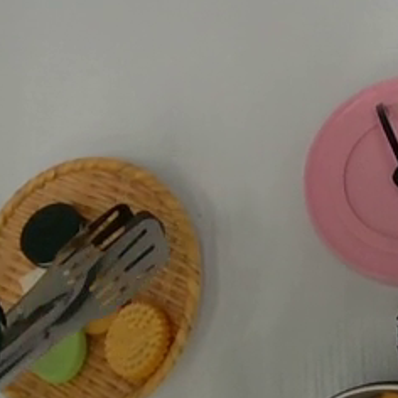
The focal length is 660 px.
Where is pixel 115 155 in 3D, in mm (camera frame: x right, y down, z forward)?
(-60, -31, 478)

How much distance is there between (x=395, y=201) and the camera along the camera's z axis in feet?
1.241

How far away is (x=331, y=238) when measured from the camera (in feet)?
1.278

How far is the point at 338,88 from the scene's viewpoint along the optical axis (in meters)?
0.421

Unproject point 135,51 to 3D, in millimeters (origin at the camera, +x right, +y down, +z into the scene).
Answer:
(-47, -109, 495)

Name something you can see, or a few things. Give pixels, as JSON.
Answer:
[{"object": "tong heads", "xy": [93, 259]}]

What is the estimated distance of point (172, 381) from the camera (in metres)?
0.417

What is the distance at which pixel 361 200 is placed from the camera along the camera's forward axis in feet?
1.269

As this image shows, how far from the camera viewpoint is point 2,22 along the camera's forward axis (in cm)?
56.1

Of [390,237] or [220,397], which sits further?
[220,397]

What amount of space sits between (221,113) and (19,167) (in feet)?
0.555

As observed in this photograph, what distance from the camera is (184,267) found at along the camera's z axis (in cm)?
41.5

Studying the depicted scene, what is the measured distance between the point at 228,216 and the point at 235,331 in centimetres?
7.4

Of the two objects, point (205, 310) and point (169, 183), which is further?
point (169, 183)

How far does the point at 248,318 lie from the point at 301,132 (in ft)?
0.401

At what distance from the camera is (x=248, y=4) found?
0.465 metres

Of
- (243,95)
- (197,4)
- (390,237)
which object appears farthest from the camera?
(197,4)

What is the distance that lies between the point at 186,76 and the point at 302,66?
0.085 meters
